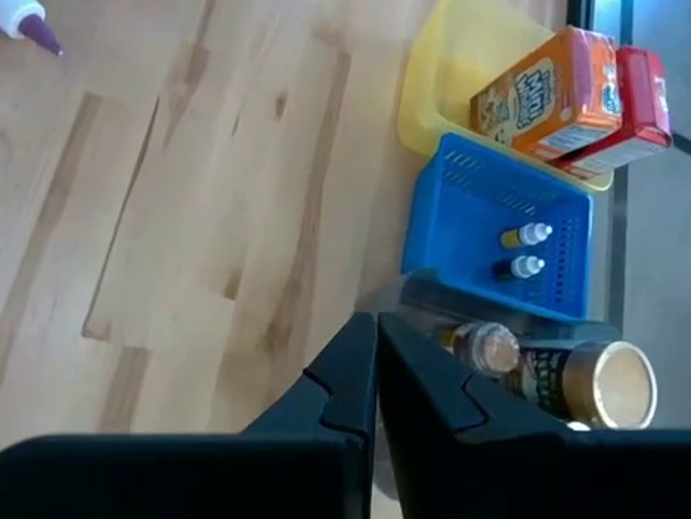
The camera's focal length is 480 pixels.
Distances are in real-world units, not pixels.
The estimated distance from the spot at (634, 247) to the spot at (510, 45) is 1.65 m.
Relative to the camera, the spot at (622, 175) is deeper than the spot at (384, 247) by 1.44 m.
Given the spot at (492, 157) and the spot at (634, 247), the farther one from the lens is the spot at (634, 247).
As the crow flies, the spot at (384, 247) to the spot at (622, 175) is 1.80 m.
